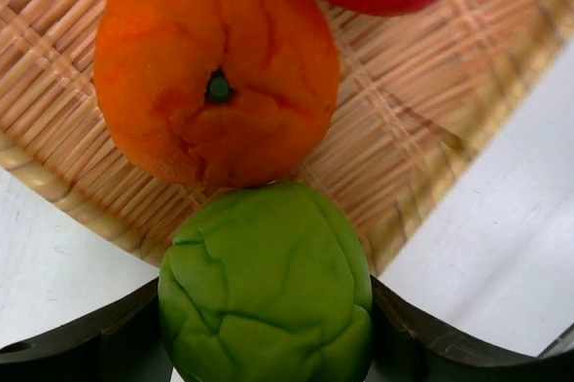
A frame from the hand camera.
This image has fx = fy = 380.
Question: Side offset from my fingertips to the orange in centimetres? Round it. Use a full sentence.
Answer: The left/right displacement of the orange relative to the tool tip is 1 centimetre left.

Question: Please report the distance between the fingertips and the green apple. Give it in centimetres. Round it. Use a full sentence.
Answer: The gap from the gripper tips to the green apple is around 5 centimetres.

